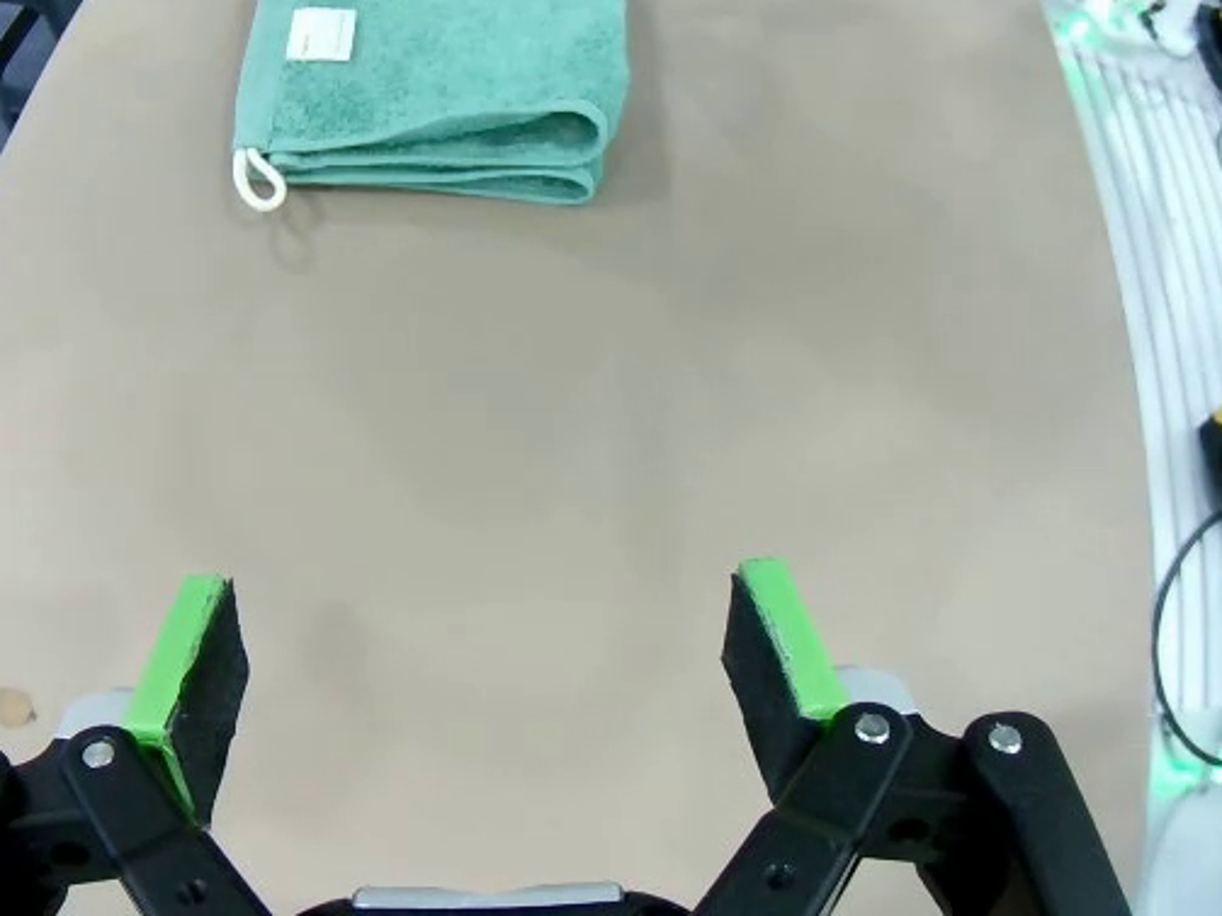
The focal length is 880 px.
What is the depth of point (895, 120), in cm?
43.3
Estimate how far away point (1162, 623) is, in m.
0.456
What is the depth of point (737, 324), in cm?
37.7
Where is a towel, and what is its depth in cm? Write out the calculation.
Position in the image: (433, 52)
Edges: (246, 57), (625, 57)
Size in pixels = 625 - 246 = 379 px
Physical size: about 18.3 cm
Depth = focal length * physical size / size in pixels = 880 * 18.3 / 379 = 42.5 cm
